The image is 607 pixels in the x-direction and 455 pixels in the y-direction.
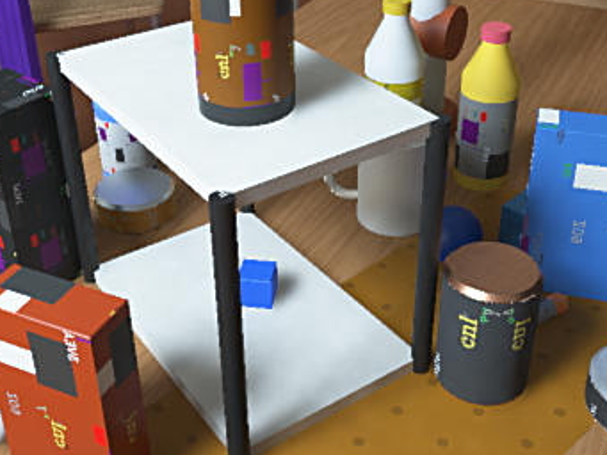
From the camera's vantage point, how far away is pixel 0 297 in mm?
551

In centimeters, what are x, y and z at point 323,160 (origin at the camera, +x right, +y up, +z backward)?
(1.2, 4.3, -54.6)

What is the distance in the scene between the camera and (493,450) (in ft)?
2.136

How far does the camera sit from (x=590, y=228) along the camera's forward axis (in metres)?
0.753

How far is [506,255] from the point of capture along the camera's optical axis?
0.665m

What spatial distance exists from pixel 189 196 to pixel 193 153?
1.297 feet

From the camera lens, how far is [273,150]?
55.7cm

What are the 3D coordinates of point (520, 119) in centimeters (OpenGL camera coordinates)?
(27.5, 13.7, -108.8)

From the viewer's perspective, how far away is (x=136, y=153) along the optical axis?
37.08 inches

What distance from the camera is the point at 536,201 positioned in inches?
29.64

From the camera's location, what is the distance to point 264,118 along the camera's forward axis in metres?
0.583
